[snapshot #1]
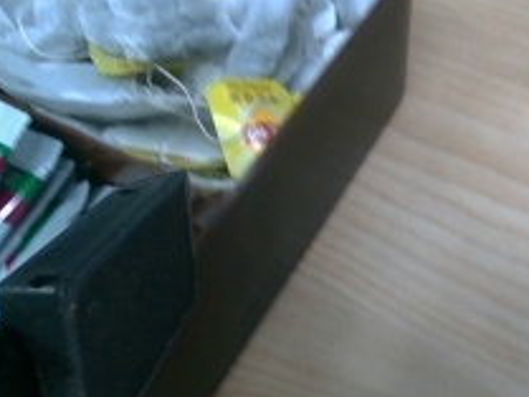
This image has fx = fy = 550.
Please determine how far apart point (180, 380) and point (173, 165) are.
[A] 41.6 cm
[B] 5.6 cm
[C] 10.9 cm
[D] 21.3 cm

B

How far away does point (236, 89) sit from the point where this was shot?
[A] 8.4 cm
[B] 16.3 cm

B

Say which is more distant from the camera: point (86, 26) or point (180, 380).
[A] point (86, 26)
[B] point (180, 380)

A

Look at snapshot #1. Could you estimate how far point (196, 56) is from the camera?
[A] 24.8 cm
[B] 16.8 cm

B

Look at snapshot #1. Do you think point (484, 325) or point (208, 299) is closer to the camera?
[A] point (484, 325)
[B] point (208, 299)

B

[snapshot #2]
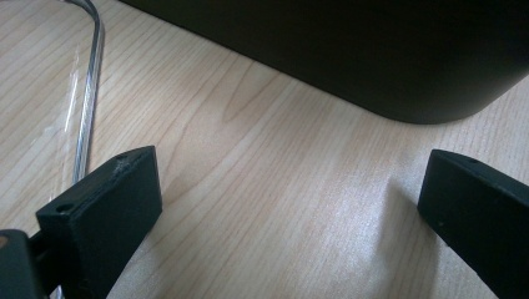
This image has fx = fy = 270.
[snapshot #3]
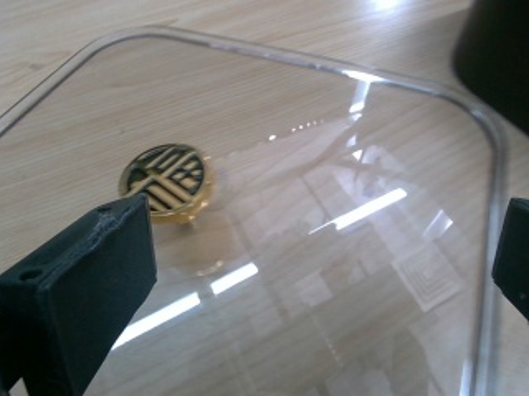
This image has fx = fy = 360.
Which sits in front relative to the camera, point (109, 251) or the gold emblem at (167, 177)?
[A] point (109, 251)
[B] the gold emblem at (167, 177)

A

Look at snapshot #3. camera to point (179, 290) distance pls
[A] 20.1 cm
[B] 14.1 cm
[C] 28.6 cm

B

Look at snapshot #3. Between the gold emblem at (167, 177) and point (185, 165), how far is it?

0.8 cm.

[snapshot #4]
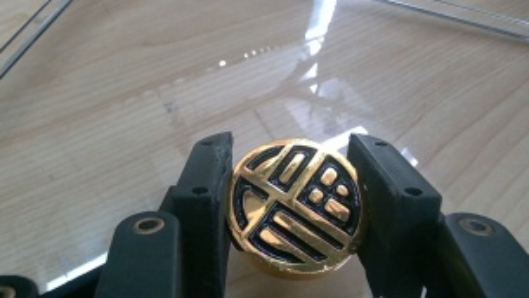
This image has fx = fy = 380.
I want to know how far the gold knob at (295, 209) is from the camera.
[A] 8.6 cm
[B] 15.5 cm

A

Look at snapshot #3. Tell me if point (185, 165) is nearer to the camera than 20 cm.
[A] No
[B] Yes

B

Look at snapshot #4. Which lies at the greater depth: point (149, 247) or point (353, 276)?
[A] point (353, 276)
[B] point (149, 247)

A

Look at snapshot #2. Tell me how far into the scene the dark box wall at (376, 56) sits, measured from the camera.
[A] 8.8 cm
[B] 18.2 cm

A

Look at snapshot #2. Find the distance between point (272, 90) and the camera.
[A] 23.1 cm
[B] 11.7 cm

B

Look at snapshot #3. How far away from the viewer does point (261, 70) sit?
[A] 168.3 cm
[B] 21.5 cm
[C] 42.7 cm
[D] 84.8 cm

B

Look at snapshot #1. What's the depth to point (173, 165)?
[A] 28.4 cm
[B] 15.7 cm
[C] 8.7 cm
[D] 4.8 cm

B

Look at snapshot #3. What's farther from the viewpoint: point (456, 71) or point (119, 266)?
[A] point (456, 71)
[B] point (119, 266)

A

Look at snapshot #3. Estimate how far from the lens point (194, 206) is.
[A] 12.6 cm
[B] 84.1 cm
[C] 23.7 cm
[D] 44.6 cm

A

